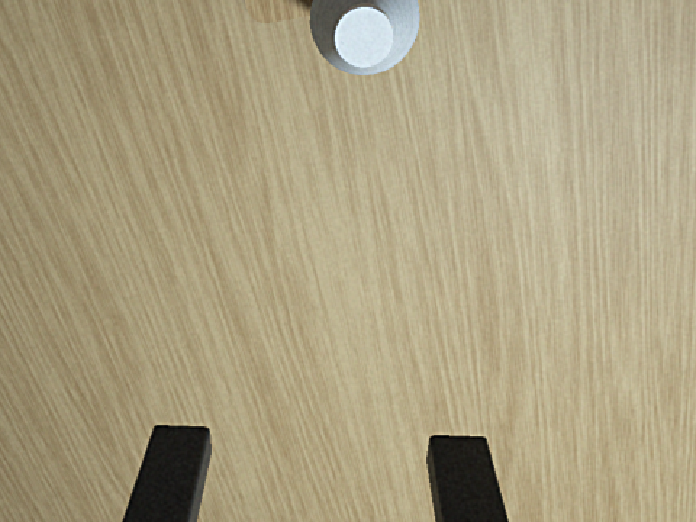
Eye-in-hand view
Give me the difference in range between the spot at column 260, row 29 and the bottle at pixel column 364, row 32, the first being farther. Give it in cm.
16.9 centimetres
Could you tell me how far apart the spot at column 508, row 313 and the bottle at pixel column 364, row 32 really are, in cm?
36.0 centimetres
Checking: how far is the spot at column 643, row 319 from the spot at column 260, row 29, in cm?
42.4 centimetres
